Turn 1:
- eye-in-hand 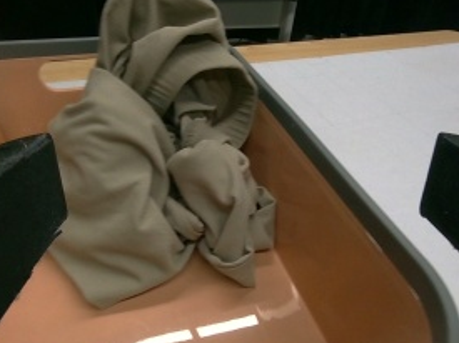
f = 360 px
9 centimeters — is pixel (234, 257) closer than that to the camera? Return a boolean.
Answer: False
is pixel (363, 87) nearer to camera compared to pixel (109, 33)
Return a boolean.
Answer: False
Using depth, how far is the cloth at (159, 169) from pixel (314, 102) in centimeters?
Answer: Around 25.9 centimeters
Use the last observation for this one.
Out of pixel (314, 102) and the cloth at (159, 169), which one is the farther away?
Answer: Pixel (314, 102)
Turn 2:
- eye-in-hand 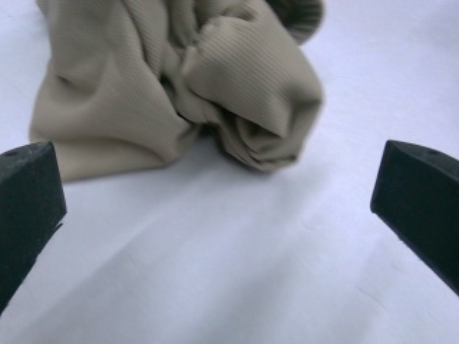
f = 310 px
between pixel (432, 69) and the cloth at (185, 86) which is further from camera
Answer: Pixel (432, 69)
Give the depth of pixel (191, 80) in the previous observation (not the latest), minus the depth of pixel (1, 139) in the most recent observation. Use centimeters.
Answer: 10.0 centimeters
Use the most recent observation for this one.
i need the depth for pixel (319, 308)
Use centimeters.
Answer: Around 11.9 centimeters
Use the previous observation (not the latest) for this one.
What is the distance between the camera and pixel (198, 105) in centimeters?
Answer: Around 22.9 centimeters
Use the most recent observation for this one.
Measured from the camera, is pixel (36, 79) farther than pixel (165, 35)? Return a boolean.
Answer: True
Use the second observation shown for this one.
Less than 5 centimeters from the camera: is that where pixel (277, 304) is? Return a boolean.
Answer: False
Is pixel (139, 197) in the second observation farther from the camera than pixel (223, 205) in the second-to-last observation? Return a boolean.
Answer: False
